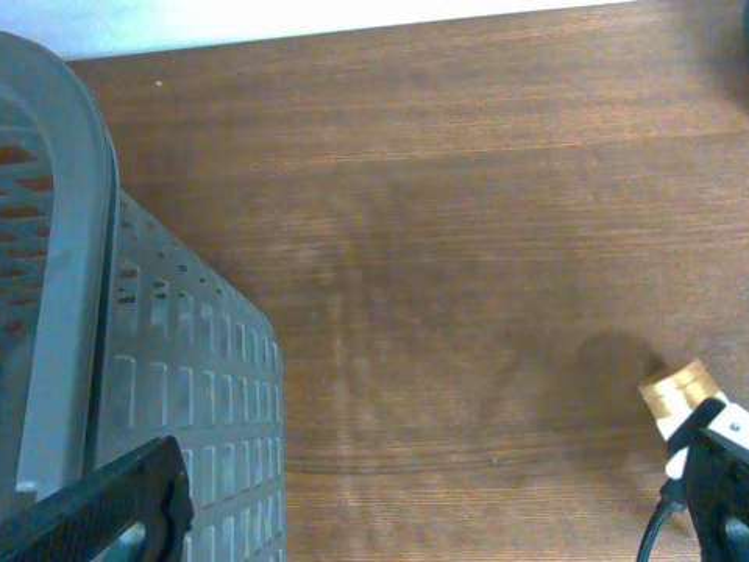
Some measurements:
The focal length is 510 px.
<question>I want to know the distance between the gripper fingertips and the grey perforated basket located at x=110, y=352.</question>
<answer>11.2 cm.</answer>
